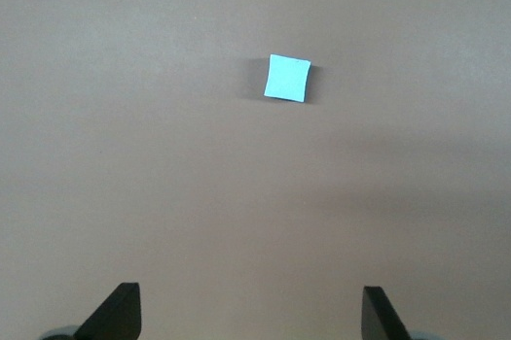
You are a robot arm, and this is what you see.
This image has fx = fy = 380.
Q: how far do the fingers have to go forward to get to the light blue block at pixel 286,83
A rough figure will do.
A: The forward offset of the light blue block at pixel 286,83 from the gripper's fingertips along the gripper's axis is 39 cm.
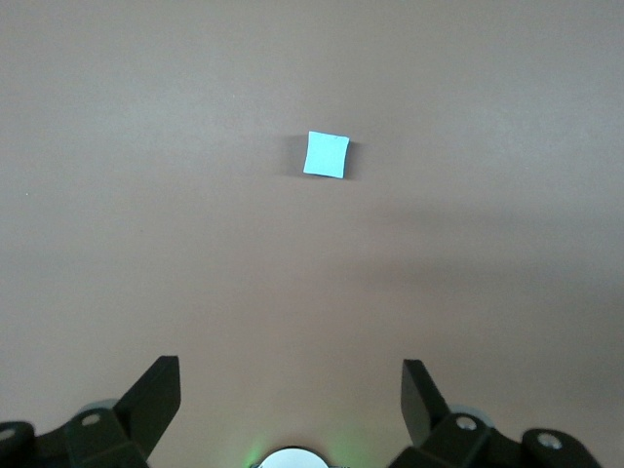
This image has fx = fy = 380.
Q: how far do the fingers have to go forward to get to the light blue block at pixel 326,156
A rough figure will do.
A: The forward offset of the light blue block at pixel 326,156 from the gripper's fingertips along the gripper's axis is 39 cm.
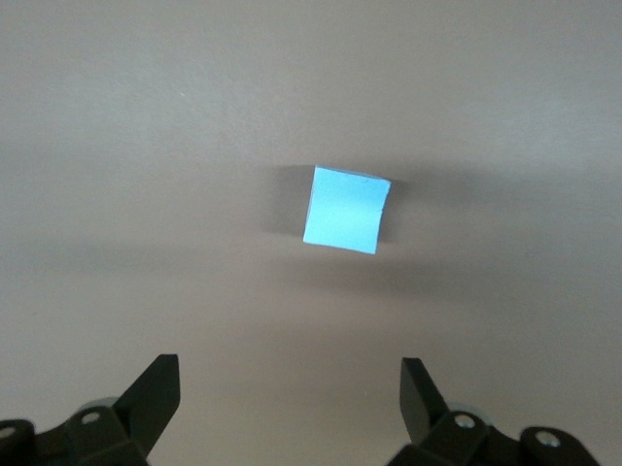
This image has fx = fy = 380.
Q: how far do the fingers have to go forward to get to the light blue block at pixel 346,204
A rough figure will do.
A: The forward offset of the light blue block at pixel 346,204 from the gripper's fingertips along the gripper's axis is 13 cm.
